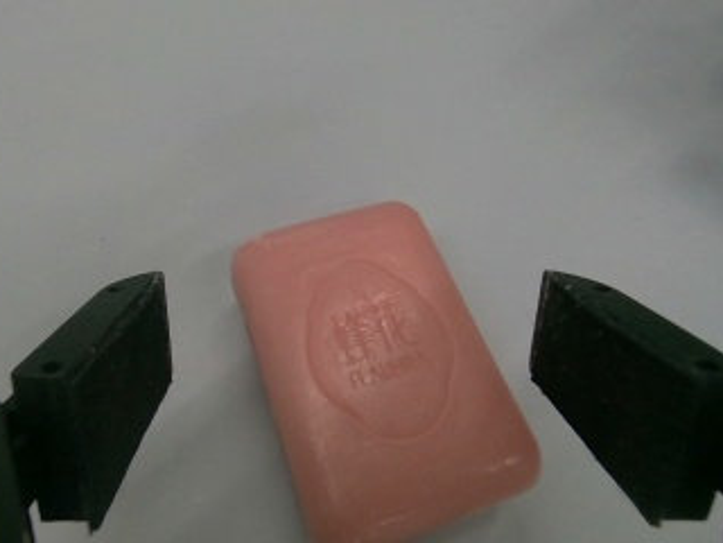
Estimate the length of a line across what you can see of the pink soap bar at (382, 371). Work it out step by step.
Real span ≈ 5.1 cm
Edges: (271, 408), (479, 339)
Span in the image = √((479 - 271)² + (408 - 339)²) = 219 px
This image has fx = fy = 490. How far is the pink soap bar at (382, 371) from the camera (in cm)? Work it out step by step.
Depth = focal length · real span / span in the image = 490 · 5.1 / 219 = 11.4 cm
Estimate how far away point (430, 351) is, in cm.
11.3
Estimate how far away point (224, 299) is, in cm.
14.7
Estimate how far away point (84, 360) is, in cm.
6.8
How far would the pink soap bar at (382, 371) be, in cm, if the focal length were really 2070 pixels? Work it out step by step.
Depth = focal length · real span / span in the image = 2070 · 5.1 / 219 = 48.2 cm
